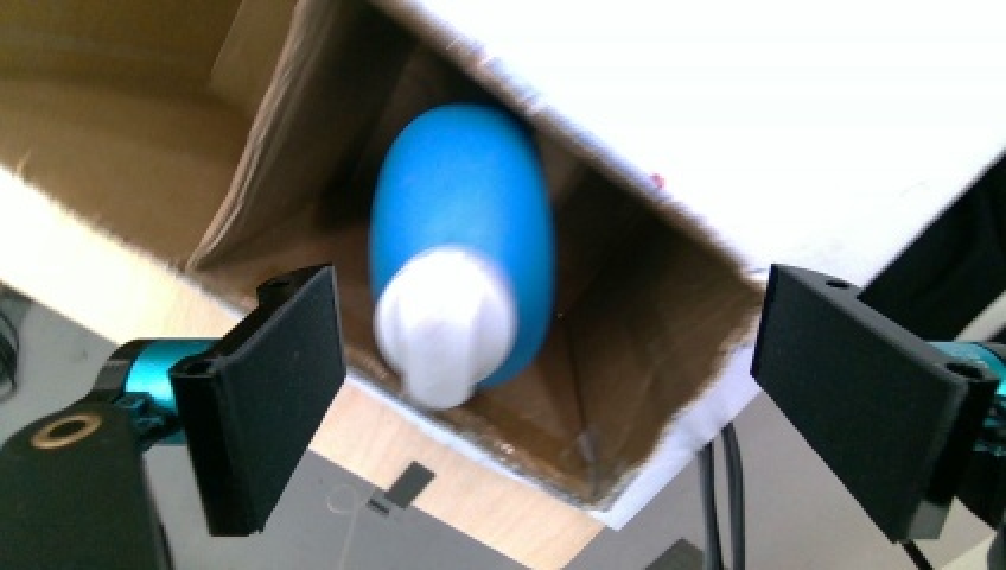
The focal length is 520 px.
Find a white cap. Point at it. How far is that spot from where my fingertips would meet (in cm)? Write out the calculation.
Where the fingertips would meet: at (549, 314), depth ≈ 11.2 cm
White cap: at (463, 269), depth ≈ 11.6 cm
Ahead = object depth − fingertip depth = 11.6 − 11.2 = 0.4 cm
Right of the fingertips ≈ -1.9 cm
Down from the fingertips ≈ -1.0 cm
Distance = √(ahead² + right² + down²) = √(0.4² + (-1.9)² + (-1.0)²) = 2.2 cm
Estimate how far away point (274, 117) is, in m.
0.147
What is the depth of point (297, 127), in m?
0.171
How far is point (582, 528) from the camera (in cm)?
40.8
